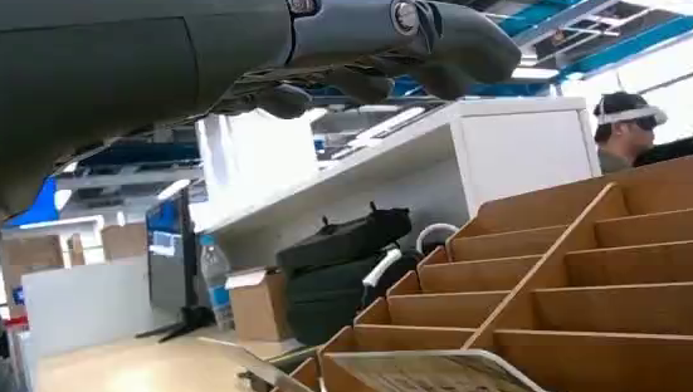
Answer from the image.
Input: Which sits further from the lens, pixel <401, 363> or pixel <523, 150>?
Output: pixel <523, 150>
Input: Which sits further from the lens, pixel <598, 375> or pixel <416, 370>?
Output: pixel <598, 375>
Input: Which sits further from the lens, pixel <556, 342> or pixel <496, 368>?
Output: pixel <556, 342>
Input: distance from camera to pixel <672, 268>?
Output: ~6.8 inches
